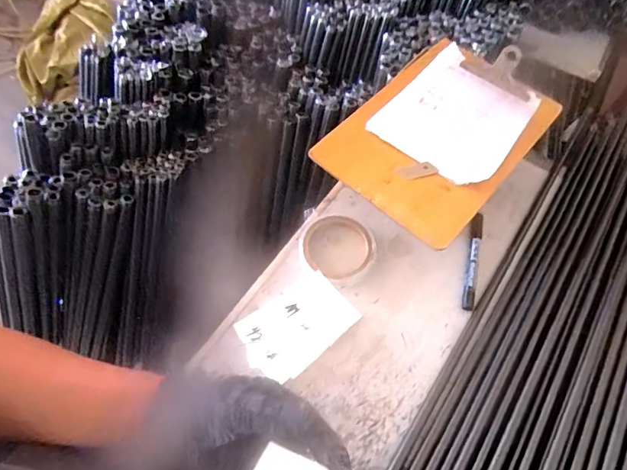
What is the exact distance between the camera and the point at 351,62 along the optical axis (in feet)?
2.587

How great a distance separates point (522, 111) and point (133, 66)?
0.613 meters

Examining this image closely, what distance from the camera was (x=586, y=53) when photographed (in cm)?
76.7

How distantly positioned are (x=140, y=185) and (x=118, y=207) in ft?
0.156

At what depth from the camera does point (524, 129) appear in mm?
511

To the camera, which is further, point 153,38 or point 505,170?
point 153,38

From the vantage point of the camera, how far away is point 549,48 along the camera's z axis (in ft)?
2.538

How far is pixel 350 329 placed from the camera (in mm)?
512

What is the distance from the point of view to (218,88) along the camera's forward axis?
0.807 meters

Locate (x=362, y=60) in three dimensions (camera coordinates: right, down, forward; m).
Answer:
(0.090, -0.319, 0.777)

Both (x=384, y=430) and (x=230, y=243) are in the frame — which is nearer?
(x=384, y=430)

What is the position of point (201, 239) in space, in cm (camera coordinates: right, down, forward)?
(-19.7, 0.9, 76.8)

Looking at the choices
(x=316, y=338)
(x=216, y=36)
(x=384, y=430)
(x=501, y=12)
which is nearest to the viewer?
(x=384, y=430)

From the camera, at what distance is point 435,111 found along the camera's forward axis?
52.9cm

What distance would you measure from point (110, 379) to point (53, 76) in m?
1.477

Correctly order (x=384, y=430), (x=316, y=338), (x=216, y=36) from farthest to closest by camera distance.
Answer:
(x=216, y=36), (x=316, y=338), (x=384, y=430)

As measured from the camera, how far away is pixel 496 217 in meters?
0.583

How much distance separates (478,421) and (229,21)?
78.9cm

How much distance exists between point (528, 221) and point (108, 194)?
2.044 ft

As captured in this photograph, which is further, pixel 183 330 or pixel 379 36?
pixel 183 330

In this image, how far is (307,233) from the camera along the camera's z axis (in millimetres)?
562

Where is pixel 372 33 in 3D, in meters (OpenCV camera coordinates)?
(0.106, -0.359, 0.754)

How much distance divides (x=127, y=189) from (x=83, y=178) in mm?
62
